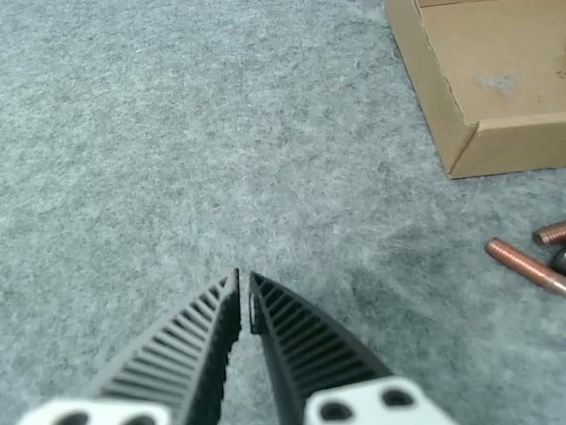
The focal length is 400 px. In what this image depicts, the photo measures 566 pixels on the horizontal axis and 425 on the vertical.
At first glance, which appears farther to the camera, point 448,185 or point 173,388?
point 448,185

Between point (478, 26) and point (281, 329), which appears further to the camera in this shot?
point (478, 26)

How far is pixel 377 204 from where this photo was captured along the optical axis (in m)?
0.187

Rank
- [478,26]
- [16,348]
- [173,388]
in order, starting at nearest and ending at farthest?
[173,388] → [16,348] → [478,26]

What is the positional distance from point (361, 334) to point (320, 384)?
0.282ft

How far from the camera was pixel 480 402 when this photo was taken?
0.147 meters

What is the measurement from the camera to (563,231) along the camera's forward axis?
0.174 meters

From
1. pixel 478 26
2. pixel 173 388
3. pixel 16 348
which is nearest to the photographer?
pixel 173 388

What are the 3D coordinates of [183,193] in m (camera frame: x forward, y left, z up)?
(0.199, 0.049, 0.012)

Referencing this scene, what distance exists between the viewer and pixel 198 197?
7.75 inches

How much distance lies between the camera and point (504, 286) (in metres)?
0.166

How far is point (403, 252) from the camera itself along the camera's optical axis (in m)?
0.175

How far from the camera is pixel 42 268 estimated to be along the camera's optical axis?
18.8cm

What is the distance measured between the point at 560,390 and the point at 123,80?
0.259 meters

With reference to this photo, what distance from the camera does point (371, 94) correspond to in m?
0.215

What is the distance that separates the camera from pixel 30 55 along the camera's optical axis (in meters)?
0.252

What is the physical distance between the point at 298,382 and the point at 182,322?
0.033 meters

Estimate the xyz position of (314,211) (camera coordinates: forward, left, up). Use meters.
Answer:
(0.188, -0.015, 0.003)

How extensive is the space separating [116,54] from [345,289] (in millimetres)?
198

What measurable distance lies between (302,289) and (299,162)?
0.065 m

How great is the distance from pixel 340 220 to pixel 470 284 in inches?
2.39

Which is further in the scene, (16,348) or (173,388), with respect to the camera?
(16,348)

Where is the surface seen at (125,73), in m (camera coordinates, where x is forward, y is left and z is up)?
(0.238, 0.093, 0.085)
